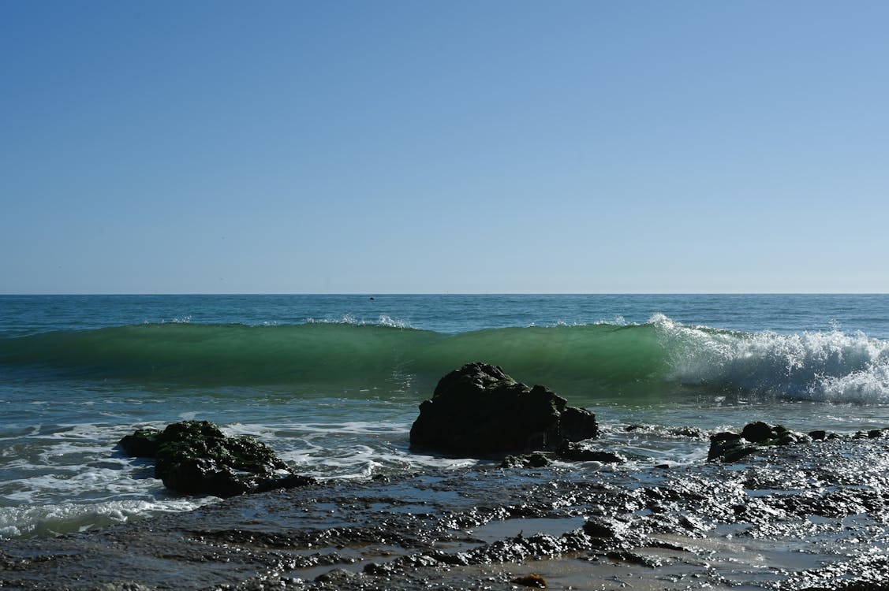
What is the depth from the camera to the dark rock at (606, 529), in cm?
443.0
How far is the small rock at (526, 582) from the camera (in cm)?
360.6
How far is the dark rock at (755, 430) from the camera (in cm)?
799.2
